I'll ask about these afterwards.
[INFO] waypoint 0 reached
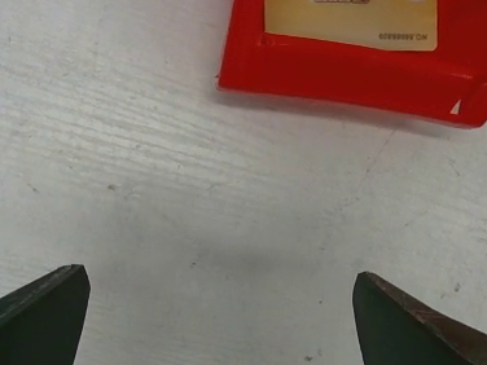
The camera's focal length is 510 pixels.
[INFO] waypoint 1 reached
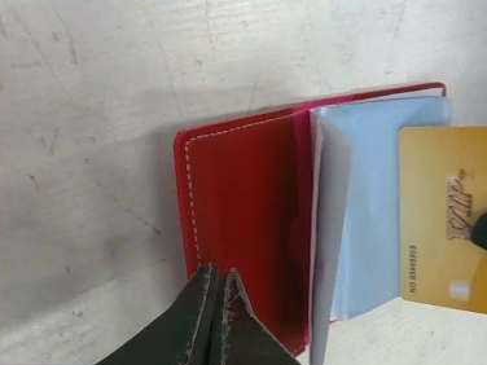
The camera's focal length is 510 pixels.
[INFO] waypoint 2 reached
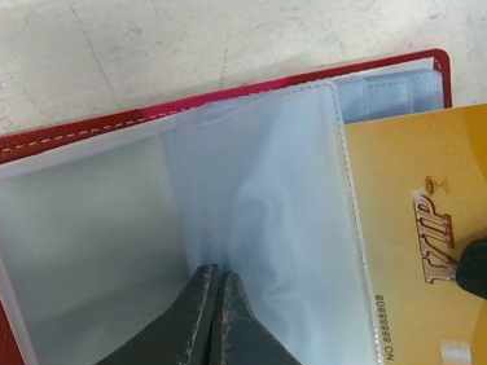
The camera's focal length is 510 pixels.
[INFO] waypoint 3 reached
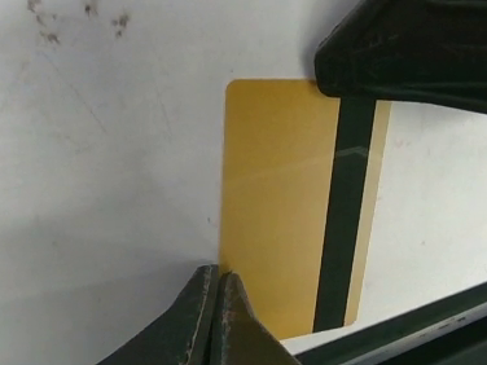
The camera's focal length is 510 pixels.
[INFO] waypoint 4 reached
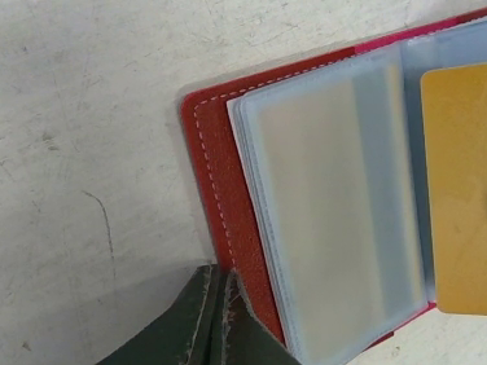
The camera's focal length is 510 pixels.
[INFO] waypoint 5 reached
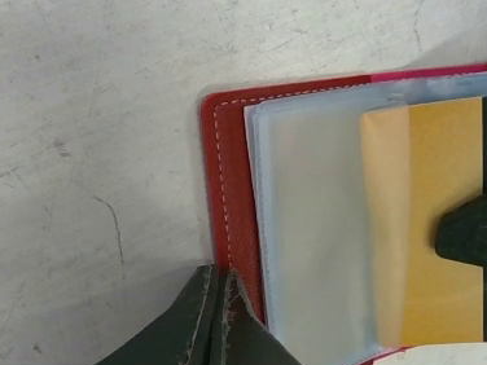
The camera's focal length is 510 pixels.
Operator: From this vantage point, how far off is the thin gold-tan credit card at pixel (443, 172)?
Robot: 16.1 cm.
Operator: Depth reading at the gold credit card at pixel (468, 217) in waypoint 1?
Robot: 21.9 cm.
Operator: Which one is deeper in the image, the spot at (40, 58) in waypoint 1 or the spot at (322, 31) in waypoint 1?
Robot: The spot at (322, 31) in waypoint 1.
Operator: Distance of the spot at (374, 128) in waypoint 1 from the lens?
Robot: 22.4 cm.
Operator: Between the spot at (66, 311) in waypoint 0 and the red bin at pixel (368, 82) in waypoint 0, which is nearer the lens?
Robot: The spot at (66, 311) in waypoint 0.
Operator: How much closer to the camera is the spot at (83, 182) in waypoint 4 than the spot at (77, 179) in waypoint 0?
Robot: 9.9 cm.
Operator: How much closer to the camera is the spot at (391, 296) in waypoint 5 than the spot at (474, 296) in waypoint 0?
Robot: 8.8 cm.
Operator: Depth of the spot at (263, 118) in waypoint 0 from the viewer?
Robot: 24.3 cm.
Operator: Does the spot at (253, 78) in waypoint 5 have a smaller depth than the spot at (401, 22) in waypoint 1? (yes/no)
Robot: Yes.
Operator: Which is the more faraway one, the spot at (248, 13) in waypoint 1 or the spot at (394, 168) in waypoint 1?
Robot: The spot at (394, 168) in waypoint 1.
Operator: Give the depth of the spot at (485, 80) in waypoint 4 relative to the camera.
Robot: 14.7 cm.
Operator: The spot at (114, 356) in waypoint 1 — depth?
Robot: 8.3 cm.
